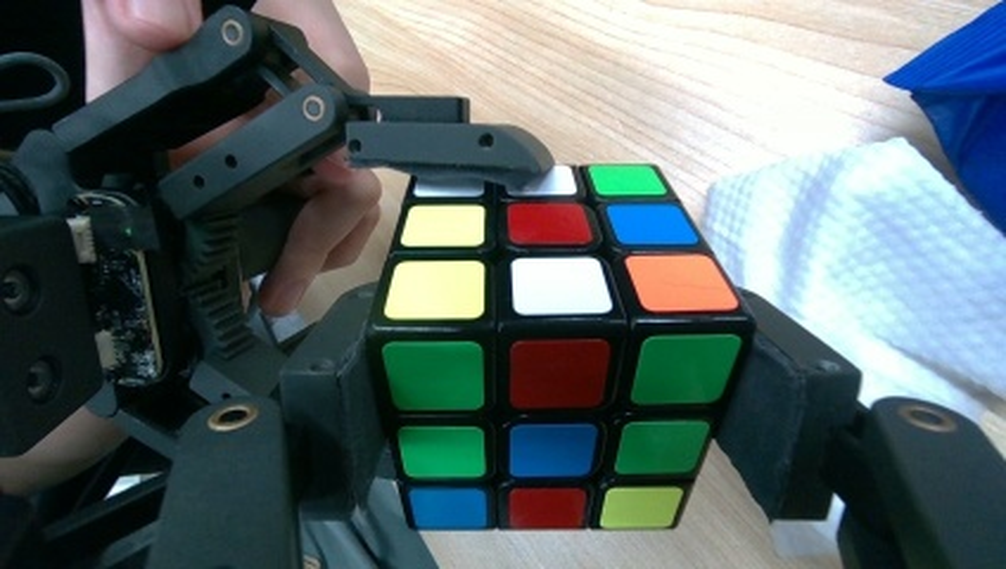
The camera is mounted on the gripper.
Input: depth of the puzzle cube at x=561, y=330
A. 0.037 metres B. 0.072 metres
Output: B
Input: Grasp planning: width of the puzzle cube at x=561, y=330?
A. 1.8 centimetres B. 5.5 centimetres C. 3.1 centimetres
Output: B
